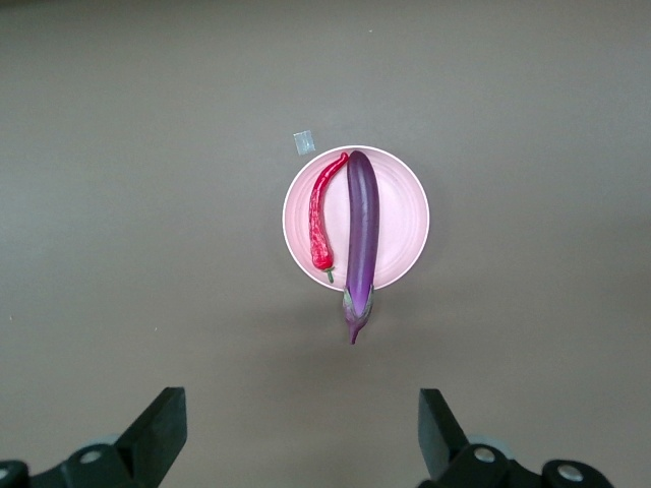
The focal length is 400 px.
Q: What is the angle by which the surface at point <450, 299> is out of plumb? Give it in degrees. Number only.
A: 90
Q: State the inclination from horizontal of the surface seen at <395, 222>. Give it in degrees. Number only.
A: 6
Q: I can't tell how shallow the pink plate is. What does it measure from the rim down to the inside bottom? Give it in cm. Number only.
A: 2.3
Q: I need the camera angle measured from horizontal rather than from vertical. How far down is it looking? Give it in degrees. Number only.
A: 85
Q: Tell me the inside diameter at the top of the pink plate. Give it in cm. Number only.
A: 18.4
